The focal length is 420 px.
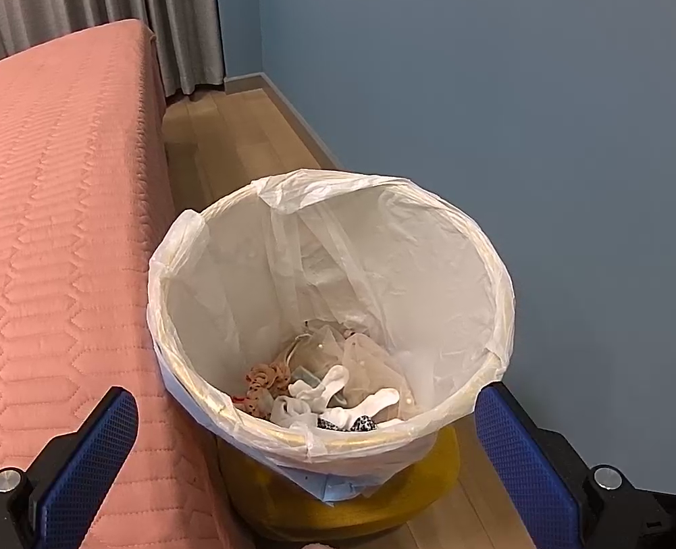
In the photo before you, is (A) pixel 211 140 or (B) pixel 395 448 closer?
(B) pixel 395 448

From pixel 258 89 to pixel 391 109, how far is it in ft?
3.415

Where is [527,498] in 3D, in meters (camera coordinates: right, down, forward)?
(0.042, 0.048, 0.075)

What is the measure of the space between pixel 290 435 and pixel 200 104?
5.473 ft

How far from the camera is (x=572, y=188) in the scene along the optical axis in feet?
1.513

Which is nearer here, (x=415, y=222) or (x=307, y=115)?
(x=415, y=222)

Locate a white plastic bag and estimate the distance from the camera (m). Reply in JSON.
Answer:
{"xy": [230, 256], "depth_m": 0.346}

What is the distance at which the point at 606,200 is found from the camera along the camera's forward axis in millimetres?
414

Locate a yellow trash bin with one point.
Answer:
(345, 506)

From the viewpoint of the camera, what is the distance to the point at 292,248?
38.2 cm

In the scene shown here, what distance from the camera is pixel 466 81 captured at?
575mm

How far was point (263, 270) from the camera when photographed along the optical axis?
0.386 metres

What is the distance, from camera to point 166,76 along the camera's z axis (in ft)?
4.863

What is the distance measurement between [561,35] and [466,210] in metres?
0.354

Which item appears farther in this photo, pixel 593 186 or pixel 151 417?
pixel 593 186

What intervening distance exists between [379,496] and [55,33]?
5.854 feet

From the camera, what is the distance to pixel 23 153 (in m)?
0.415

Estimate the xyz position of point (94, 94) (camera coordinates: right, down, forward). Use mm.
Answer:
(-378, -287, 534)

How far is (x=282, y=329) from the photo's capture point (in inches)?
17.78
